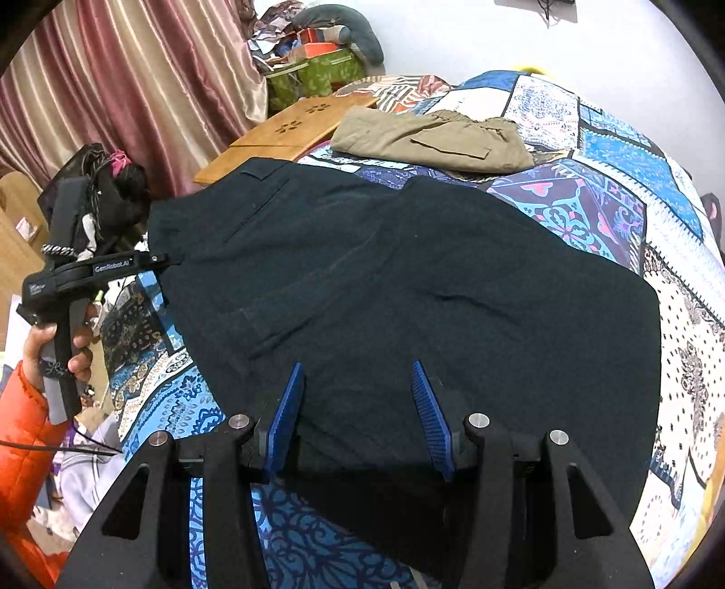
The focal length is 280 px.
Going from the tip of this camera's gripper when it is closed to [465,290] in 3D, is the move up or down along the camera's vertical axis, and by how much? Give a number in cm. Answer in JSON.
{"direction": "up", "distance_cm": 4.2}

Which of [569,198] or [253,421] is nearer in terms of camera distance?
[253,421]

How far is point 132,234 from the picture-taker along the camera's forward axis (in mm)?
945

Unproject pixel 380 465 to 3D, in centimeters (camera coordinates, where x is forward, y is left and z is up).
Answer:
(9.9, -1.1, -6.7)

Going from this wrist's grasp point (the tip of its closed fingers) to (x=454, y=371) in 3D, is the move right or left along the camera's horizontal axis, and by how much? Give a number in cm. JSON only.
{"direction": "right", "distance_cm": 4.6}

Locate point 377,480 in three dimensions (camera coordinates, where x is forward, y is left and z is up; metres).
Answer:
(0.096, -0.010, -0.073)

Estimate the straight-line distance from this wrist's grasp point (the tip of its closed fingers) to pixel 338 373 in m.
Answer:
0.01

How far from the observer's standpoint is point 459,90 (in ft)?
1.69

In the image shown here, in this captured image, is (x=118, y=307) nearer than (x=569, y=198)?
No

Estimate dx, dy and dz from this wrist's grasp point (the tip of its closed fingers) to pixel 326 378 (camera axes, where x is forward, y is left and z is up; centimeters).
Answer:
(0.3, 1.4, -0.1)

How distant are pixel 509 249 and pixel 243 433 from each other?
0.557ft

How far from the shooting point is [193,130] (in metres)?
1.13

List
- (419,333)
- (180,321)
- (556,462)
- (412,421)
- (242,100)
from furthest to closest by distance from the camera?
(242,100) → (180,321) → (419,333) → (412,421) → (556,462)

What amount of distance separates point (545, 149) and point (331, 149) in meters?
0.39

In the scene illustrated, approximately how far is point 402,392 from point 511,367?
55mm

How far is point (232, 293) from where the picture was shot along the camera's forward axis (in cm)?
19.0

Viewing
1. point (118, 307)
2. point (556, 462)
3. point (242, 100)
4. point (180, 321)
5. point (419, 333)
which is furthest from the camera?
point (242, 100)

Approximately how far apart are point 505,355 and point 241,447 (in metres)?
0.12

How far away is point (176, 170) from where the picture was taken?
3.836 ft

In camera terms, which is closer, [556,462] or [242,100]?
[556,462]

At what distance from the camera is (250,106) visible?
129.4 cm

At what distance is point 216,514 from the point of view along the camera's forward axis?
40mm

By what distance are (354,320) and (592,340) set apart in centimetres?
13.8

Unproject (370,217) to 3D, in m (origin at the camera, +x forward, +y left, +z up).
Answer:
(0.199, -0.012, 0.061)

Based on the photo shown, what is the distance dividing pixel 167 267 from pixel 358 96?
0.82 m

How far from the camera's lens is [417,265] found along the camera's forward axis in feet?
0.54

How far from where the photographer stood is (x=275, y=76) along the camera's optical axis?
3.944 ft
